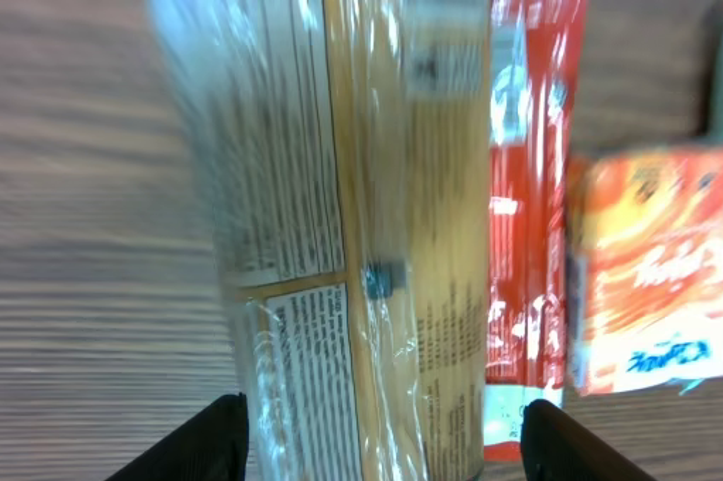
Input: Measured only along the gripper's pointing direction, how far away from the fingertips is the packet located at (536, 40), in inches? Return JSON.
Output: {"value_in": 2.7}
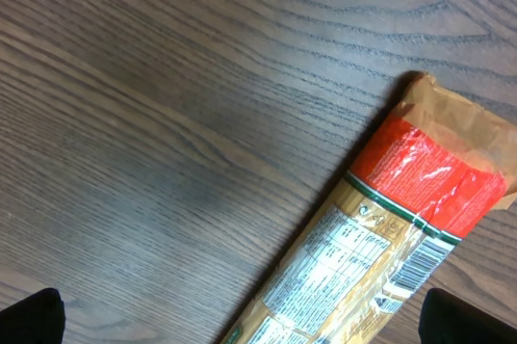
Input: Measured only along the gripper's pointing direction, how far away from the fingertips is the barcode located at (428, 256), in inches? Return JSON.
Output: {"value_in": 3.6}
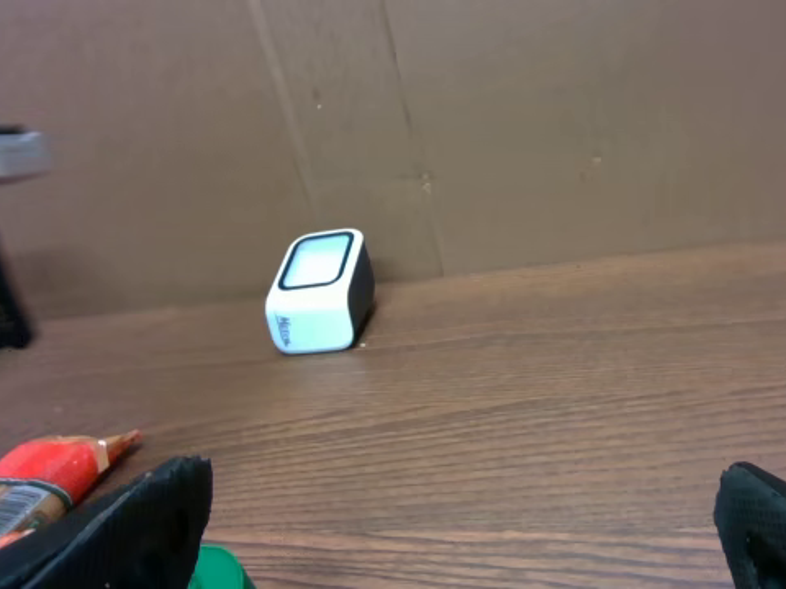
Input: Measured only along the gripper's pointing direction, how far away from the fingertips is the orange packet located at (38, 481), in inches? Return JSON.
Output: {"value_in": 8.5}
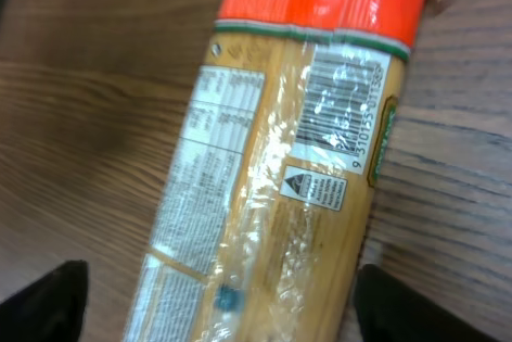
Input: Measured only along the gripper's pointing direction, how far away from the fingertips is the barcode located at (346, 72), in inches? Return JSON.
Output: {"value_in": 2.2}
